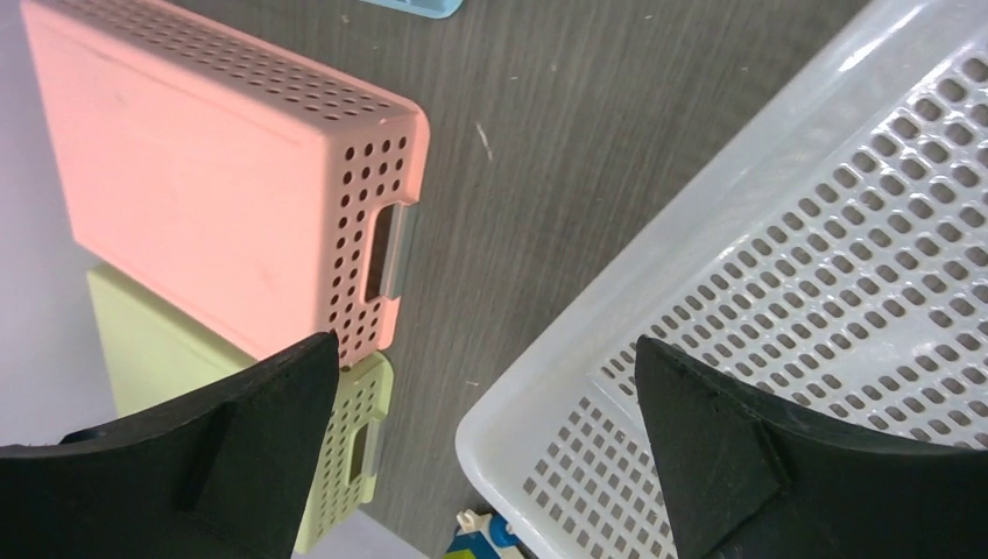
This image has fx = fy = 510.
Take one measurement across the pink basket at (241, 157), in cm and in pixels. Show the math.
Real size ≈ 28.0 cm
Edge pixels: (47, 114), (401, 255)
Apparent size = √((401 − 47)² + (255 − 114)²) = 381 px
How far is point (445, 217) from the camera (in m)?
0.35
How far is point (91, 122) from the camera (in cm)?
34.8
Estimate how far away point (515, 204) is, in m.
0.32
